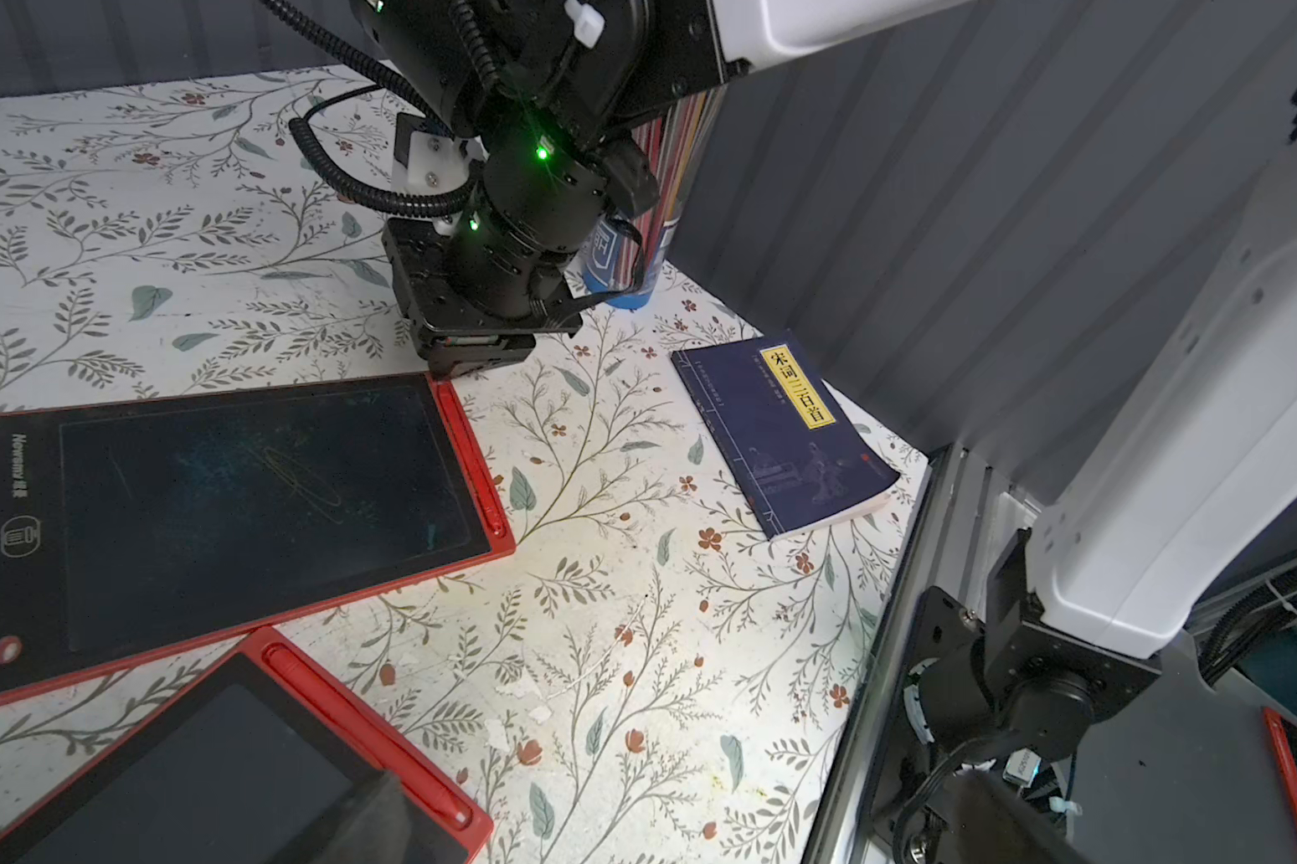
Which of the red-framed tablet seen at x=175, y=522 and the blue book is the camera farther from?
blue book
Estimate the camera's range to the stylus seen at x=315, y=690. In cm, please. Digits only.
26.3
Estimate the distance that separates the stylus seen at x=315, y=690 and the red-framed tablet seen at x=175, y=522. In cm, please. Digits only.
11.2
